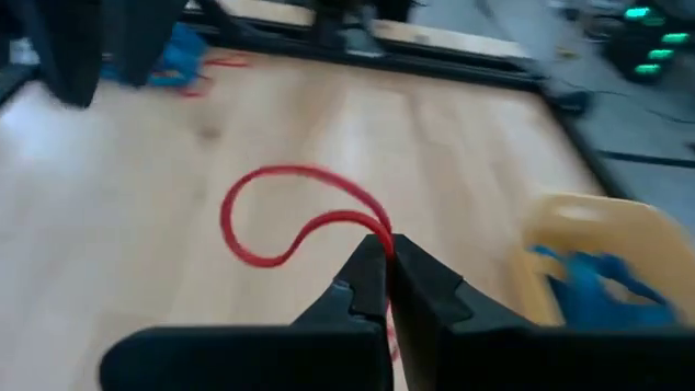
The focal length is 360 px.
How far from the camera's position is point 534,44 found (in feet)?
9.753

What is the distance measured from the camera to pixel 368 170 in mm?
411

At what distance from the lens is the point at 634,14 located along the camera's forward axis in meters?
2.768

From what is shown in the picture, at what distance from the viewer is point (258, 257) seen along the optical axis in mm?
315

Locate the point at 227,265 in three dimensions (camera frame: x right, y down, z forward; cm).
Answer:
(-10.3, 6.0, 30.5)

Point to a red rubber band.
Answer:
(284, 217)

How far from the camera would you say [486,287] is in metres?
0.334

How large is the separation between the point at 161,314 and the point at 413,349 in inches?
10.06

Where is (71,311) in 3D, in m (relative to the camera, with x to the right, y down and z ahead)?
(-0.203, 0.086, 0.260)

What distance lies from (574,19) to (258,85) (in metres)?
4.192

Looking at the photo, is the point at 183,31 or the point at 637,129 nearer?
the point at 183,31

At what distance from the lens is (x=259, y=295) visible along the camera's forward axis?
29.3 cm

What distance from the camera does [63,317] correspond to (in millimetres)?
257

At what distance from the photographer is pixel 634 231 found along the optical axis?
333 mm

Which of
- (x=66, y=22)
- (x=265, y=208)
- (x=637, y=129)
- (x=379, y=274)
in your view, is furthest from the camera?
(x=637, y=129)

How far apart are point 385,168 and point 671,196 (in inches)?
89.38

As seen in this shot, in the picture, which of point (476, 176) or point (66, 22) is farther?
point (476, 176)

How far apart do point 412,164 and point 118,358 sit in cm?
41.3
